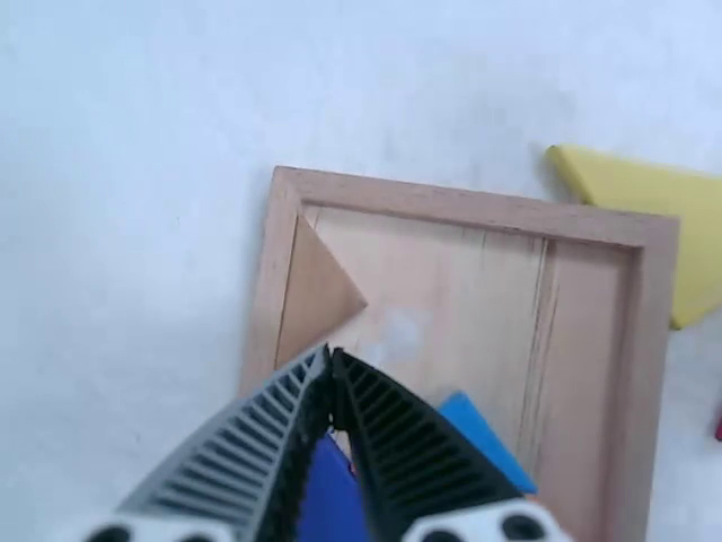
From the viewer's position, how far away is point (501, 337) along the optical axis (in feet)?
0.535

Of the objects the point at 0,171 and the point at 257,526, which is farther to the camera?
the point at 0,171

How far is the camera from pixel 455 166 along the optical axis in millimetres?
173

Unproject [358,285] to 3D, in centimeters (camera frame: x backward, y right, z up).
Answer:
(-16.9, -0.1, -0.3)

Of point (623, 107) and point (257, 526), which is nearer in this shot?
point (257, 526)

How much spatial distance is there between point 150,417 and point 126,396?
11 millimetres

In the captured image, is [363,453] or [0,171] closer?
[363,453]

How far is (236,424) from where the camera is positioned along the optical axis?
0.101 m

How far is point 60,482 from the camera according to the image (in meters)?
0.171

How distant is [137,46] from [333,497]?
0.556 feet

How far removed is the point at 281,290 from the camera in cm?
17.1

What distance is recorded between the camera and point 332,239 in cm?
17.1

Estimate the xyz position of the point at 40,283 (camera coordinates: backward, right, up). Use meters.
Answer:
(-0.179, -0.112, -0.003)

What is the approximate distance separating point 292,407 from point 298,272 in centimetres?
7.0

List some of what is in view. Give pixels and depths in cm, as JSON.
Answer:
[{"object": "tray", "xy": [632, 339], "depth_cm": 16.0}]

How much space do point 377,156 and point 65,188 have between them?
11.1cm

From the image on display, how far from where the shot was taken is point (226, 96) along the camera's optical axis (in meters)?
0.181

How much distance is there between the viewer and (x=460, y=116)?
0.174m
